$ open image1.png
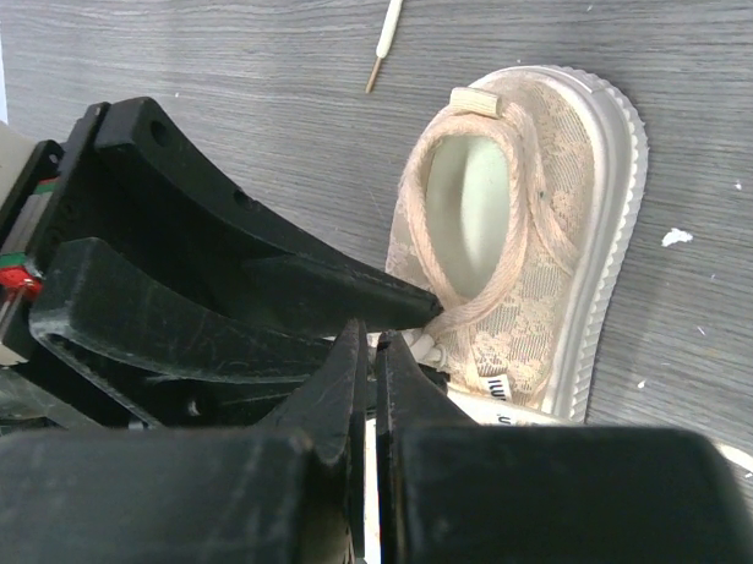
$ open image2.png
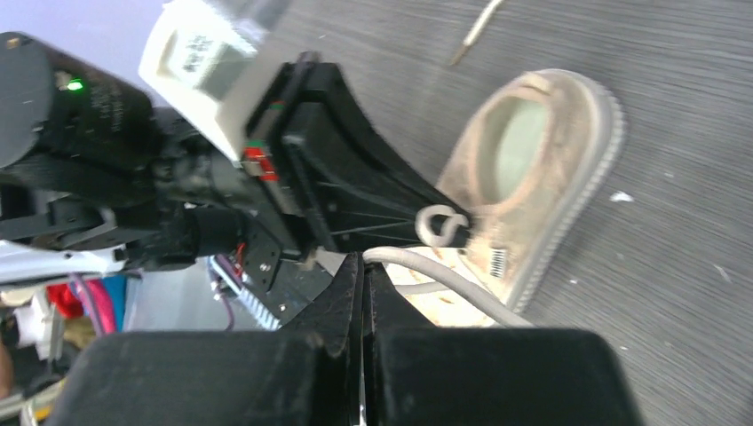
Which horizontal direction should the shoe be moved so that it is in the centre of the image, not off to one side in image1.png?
Left.
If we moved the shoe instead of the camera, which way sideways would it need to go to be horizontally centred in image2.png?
Left.
